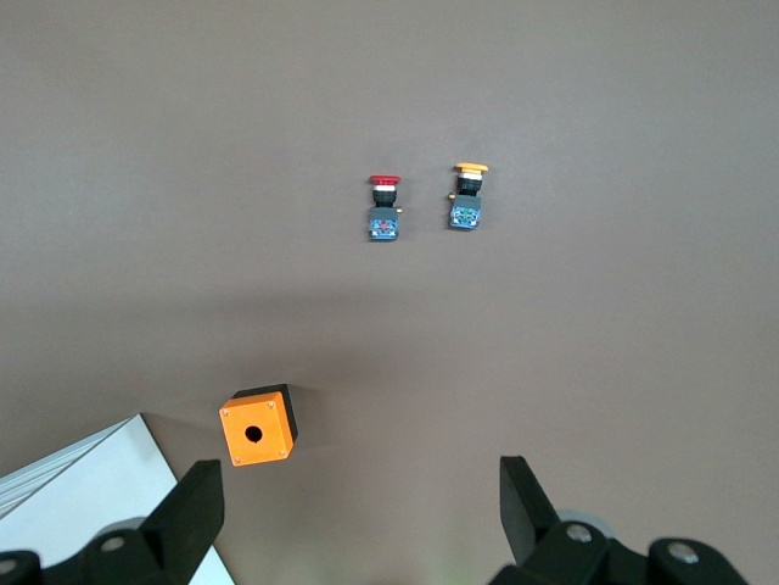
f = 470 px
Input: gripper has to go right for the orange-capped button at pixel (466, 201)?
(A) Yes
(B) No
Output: A
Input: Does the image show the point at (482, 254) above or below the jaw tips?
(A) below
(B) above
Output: B
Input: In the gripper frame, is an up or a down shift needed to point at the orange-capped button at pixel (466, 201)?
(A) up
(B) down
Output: A
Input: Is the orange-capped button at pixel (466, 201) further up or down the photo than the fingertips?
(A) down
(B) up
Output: B
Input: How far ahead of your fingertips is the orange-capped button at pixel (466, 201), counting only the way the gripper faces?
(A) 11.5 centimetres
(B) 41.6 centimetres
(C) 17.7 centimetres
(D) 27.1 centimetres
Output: B
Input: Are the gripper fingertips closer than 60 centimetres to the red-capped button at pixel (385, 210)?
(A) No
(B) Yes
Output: B
